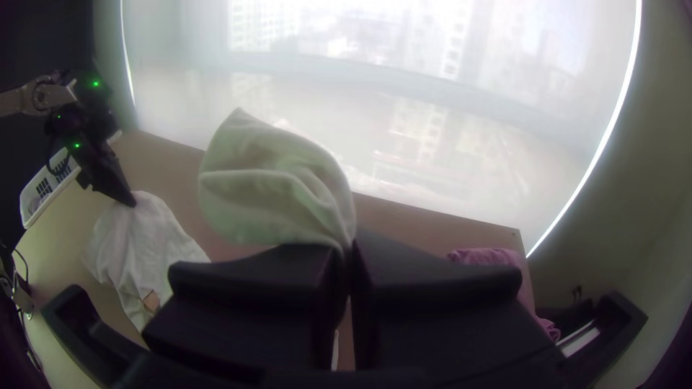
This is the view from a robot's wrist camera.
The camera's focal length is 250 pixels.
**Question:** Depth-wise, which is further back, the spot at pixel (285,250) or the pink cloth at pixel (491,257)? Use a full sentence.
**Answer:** From the camera's viewpoint, the farther of the spot at pixel (285,250) and the pink cloth at pixel (491,257) is the pink cloth at pixel (491,257).

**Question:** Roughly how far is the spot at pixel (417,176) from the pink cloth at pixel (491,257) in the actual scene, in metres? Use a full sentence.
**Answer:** Taking depth into account, the spot at pixel (417,176) and the pink cloth at pixel (491,257) are 0.356 m apart.

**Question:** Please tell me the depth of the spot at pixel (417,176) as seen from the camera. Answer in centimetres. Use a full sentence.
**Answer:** The spot at pixel (417,176) appears at a camera distance of 68.1 cm.

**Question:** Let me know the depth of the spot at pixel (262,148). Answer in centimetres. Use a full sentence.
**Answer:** The spot at pixel (262,148) has a depth from the camera of 9.4 cm.

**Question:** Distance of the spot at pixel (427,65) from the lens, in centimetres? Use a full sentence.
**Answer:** Relative to the camera, the spot at pixel (427,65) sits at a depth of 51.2 cm.

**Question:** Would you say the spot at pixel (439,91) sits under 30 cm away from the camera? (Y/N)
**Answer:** N

